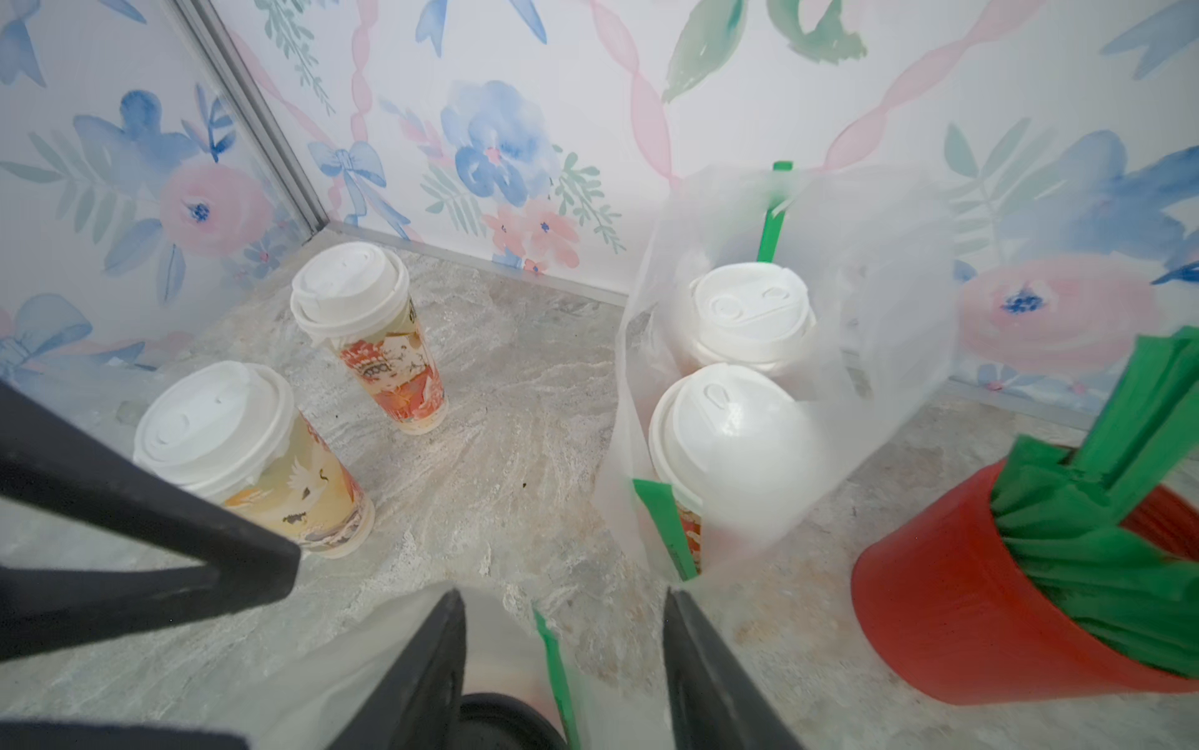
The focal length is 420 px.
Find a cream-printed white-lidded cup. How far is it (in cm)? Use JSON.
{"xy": [351, 303], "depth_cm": 31.1}
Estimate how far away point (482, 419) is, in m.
0.461
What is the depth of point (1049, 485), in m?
0.185
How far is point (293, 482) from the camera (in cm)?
28.9
